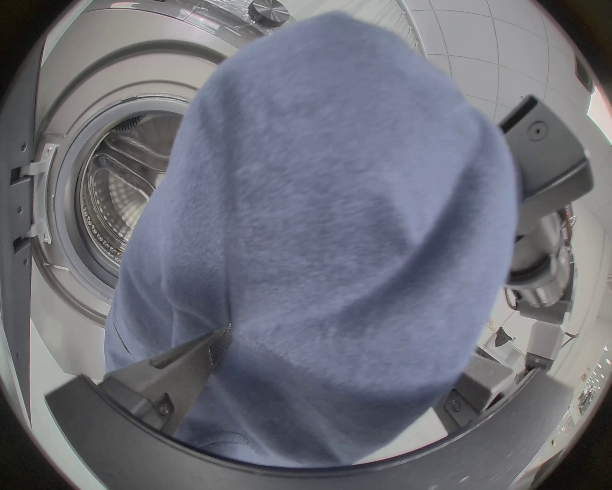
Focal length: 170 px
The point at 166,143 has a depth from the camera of 0.305 meters.
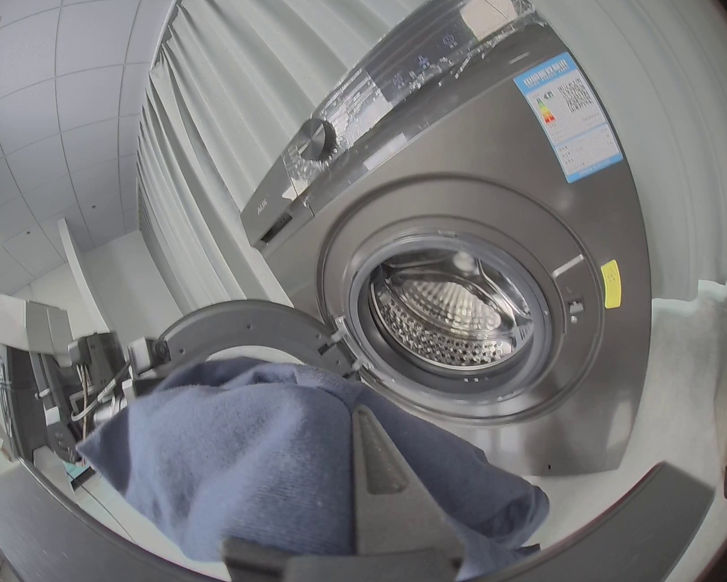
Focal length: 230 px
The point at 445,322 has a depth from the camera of 0.653 meters.
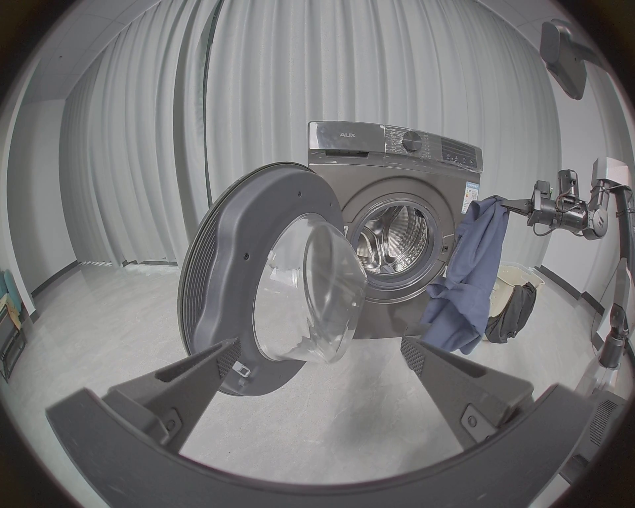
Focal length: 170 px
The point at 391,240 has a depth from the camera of 0.835 meters.
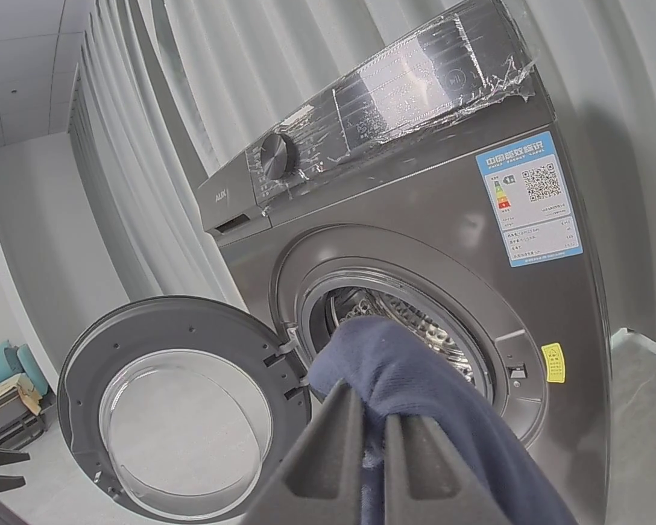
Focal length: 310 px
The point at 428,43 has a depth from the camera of 0.219 meters.
